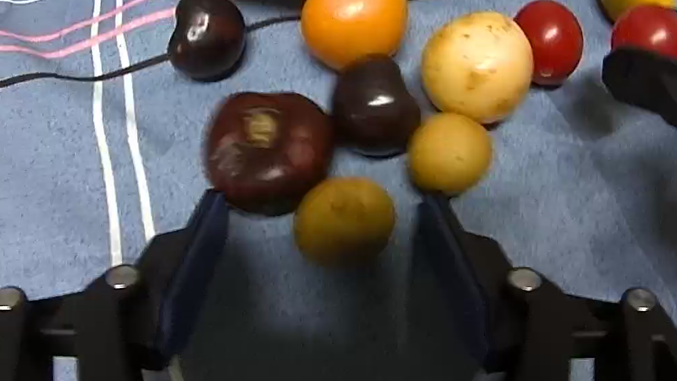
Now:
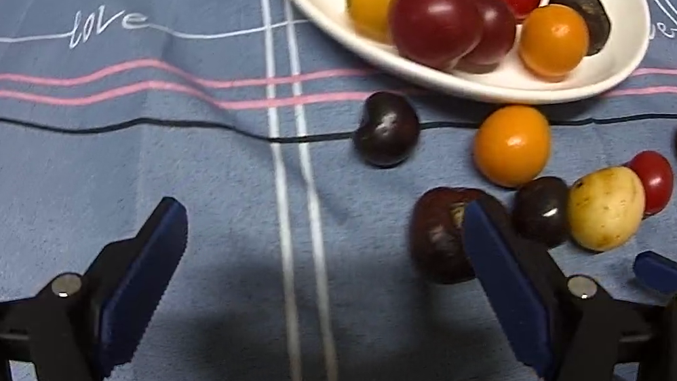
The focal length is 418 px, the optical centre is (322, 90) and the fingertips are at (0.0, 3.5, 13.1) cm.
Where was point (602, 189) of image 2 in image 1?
[459, 46]
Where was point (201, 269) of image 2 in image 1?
[29, 232]
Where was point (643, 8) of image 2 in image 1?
out of view
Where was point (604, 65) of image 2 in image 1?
out of view
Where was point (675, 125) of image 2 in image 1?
out of view
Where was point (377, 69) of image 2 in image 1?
out of view
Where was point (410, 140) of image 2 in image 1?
[232, 41]
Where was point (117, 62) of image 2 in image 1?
out of view
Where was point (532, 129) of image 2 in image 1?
out of view
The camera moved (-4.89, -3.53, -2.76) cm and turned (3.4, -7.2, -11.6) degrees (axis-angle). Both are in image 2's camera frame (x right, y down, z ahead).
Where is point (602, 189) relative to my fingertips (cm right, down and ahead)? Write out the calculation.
Match in image 1: (459, 46)
Lens distortion: too large to triangulate
Depth by eye ≈ 14.2 cm
Right of the camera ≈ 11.7 cm
Down from the camera ≈ 4.2 cm
From the fingertips = (right, down, depth) - fingertips = (11.7, 4.2, 14.2) - (0.0, 3.5, 13.1) = (11.7, 0.7, 1.1) cm
Between the fingers? no
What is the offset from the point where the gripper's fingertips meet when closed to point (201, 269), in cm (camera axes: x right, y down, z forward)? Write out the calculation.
Match in image 1: (29, 232)
Lens distortion: too large to triangulate
Depth by eye ≈ 15.4 cm
Right of the camera ≈ -4.9 cm
Down from the camera ≈ 7.3 cm
From the fingertips = (right, down, depth) - fingertips = (-4.9, 7.3, 15.4) - (0.0, 3.5, 13.1) = (-4.9, 3.8, 2.3) cm
Between the fingers? no
